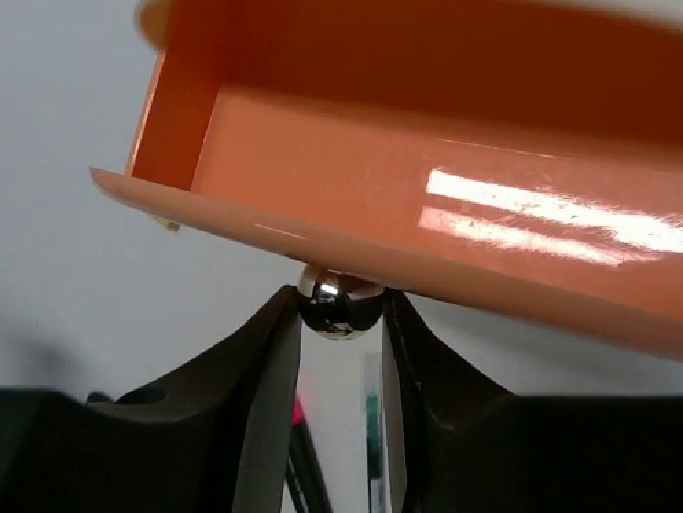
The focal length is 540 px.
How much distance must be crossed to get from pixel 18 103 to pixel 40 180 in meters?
0.109

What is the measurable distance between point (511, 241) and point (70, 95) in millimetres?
557

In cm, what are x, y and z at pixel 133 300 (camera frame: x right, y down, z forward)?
(-18.8, 4.0, 49.8)

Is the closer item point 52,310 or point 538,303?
point 538,303

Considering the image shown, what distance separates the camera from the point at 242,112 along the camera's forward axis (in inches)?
7.94

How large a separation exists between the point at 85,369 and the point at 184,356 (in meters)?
0.132

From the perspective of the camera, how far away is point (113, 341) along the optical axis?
50.8 centimetres

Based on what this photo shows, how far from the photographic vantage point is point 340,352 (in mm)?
384

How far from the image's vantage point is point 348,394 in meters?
0.378

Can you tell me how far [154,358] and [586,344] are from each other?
1.158 feet

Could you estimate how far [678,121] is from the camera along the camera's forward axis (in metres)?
0.135

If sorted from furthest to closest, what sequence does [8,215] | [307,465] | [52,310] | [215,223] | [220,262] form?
[8,215] > [52,310] > [220,262] > [307,465] > [215,223]

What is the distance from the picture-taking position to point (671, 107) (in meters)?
0.134

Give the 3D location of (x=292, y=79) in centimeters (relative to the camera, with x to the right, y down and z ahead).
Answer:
(-1.7, -6.3, 18.9)

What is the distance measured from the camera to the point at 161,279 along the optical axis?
482mm

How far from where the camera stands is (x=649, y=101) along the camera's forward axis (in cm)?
13.5

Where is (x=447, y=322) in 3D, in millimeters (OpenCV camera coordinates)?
(68, 42, 344)

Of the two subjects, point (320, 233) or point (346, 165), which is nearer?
point (320, 233)

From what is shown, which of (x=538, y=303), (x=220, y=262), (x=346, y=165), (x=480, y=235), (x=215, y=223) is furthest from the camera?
(x=220, y=262)

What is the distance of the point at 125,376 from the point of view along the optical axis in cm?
49.7

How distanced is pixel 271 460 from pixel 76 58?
1.951ft

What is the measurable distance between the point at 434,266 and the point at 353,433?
11.55 inches

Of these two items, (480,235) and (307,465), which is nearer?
(480,235)
